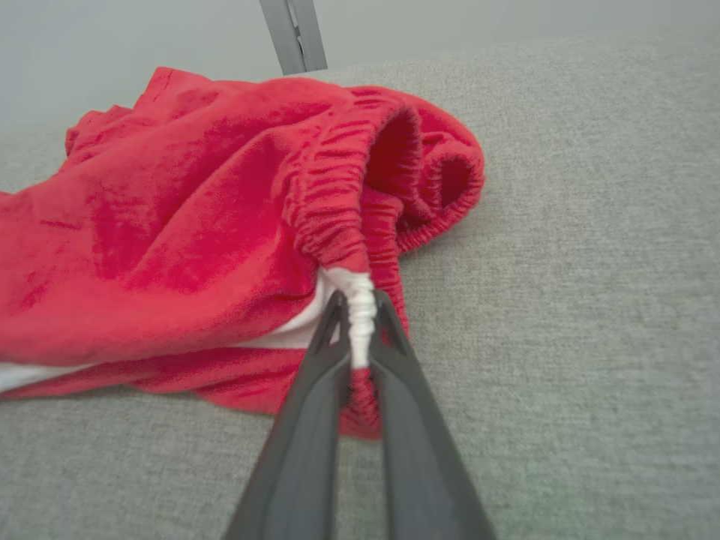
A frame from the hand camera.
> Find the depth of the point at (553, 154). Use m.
0.165
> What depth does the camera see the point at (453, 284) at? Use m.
0.128
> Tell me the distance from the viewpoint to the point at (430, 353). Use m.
0.114
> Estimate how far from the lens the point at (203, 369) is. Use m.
0.113
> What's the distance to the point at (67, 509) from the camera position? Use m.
0.103
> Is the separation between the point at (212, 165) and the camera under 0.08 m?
No.
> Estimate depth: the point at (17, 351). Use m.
0.112
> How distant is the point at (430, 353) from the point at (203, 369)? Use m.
0.070
